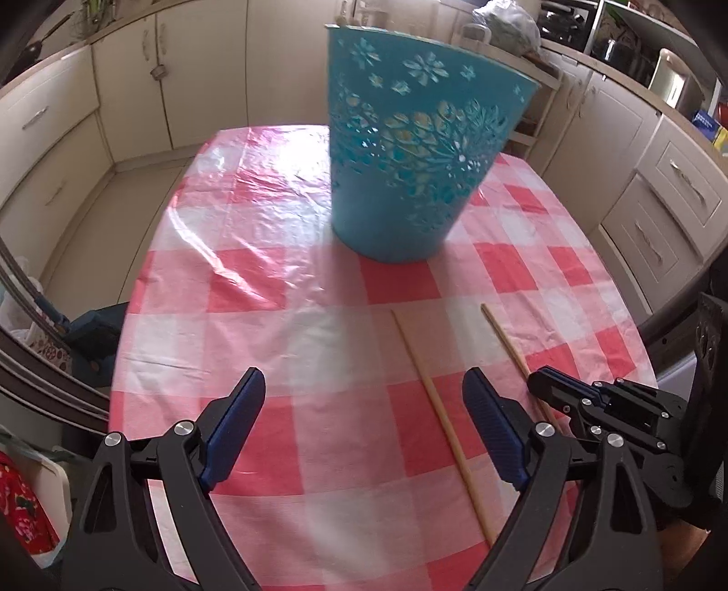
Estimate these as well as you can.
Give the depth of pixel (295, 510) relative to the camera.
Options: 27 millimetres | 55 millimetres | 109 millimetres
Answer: 109 millimetres
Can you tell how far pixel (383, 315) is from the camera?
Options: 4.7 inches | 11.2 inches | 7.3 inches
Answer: 7.3 inches
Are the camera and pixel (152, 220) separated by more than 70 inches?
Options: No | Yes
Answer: No
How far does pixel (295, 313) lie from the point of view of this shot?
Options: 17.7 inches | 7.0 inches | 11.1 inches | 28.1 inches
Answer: 7.0 inches
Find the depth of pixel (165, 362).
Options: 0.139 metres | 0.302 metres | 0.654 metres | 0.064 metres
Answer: 0.139 metres
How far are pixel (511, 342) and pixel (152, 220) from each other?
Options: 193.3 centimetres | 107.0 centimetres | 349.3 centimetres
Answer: 107.0 centimetres
